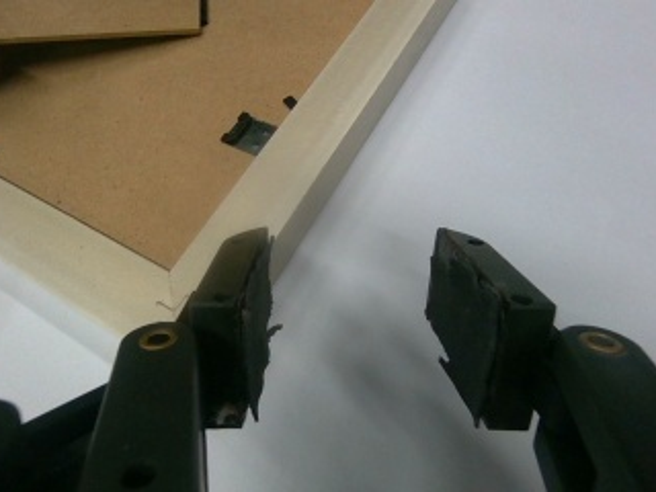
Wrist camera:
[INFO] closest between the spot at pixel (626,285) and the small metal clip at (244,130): spot at pixel (626,285)
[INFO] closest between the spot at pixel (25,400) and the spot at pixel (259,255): spot at pixel (259,255)
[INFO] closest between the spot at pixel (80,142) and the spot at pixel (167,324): spot at pixel (167,324)
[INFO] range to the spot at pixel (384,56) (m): 0.17
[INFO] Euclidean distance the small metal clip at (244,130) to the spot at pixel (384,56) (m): 0.06
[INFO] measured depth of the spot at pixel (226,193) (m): 0.15
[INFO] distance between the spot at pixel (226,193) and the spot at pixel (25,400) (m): 0.09
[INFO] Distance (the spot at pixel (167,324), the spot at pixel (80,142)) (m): 0.13
